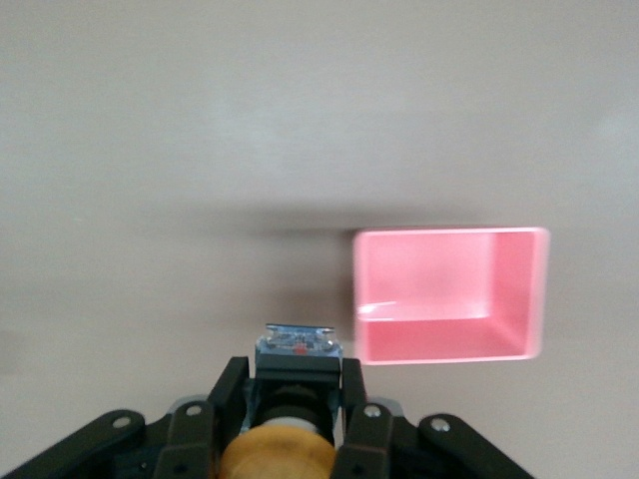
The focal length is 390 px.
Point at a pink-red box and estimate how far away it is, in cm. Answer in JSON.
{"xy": [449, 340], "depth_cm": 34.0}
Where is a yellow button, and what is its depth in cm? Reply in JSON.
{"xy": [278, 452], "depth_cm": 10.5}
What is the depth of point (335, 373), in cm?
15.0
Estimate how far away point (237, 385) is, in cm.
14.0
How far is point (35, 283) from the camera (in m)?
0.362
